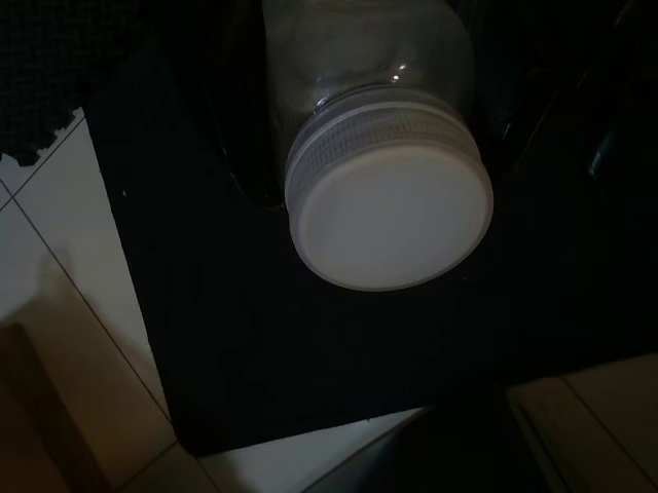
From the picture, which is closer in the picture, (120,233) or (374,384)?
(374,384)

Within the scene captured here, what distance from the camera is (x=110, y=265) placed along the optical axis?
30.49 inches

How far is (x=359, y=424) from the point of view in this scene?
0.666 metres

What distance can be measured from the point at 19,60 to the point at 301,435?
0.786 m

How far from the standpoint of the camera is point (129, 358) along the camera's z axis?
2.535 feet

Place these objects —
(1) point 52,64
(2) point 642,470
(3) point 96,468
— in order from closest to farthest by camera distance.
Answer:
(2) point 642,470 → (1) point 52,64 → (3) point 96,468

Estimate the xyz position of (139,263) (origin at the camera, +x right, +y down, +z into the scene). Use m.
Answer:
(-0.354, 0.015, 0.756)

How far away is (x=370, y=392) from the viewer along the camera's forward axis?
25.94 inches

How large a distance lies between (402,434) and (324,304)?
0.233 metres

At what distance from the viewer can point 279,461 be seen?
2.298 feet

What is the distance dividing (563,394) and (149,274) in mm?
717

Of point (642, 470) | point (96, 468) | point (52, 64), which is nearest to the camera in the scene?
point (642, 470)

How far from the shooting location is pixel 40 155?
2.625ft

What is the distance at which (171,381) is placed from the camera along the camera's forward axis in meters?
0.750

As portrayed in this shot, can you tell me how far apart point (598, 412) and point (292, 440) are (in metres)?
0.476

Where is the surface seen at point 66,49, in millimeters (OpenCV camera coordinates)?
(-443, -347, 679)

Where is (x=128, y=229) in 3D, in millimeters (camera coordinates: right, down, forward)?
(-376, -49, 758)

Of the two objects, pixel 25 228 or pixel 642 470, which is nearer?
pixel 642 470

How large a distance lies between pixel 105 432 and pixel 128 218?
0.424 meters

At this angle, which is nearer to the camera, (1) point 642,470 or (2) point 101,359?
(1) point 642,470

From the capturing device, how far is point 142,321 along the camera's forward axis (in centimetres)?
76.2

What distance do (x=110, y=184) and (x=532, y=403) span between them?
2.678 feet

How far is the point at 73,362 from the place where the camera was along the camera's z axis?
80.6cm
